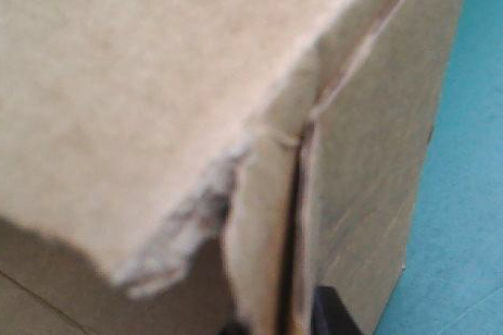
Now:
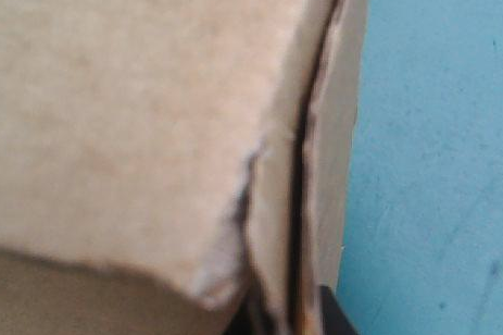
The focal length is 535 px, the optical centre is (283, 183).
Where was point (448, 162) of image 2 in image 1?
out of view
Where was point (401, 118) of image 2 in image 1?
out of view
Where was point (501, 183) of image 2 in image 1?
out of view
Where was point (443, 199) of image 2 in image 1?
out of view
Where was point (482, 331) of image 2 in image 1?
out of view
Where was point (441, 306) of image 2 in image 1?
out of view
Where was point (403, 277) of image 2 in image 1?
out of view
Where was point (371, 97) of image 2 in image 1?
out of view
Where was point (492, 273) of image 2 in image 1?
out of view
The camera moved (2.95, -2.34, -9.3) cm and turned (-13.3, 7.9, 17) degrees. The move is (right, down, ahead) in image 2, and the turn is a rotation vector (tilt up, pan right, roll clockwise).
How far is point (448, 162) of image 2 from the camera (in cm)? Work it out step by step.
Same point in image 1: out of view, so can't triangulate
Depth by eye ≈ 33.6 cm
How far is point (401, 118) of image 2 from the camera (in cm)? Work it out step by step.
Same point in image 1: out of view, so can't triangulate
Depth by eye ≈ 34.5 cm
